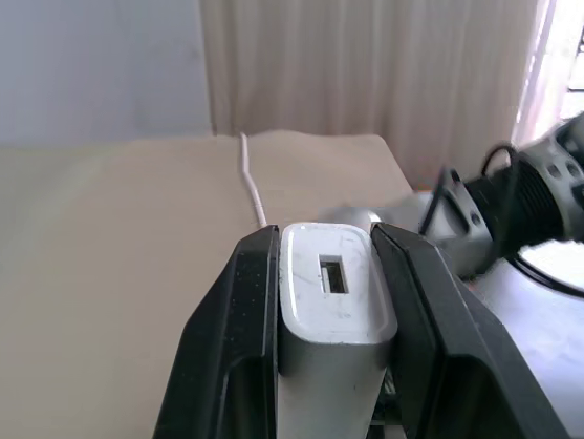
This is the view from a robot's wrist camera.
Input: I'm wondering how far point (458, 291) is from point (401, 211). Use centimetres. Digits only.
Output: 20.5
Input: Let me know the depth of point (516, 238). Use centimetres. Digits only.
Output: 25.3
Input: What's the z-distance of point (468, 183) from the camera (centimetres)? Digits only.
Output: 26.4
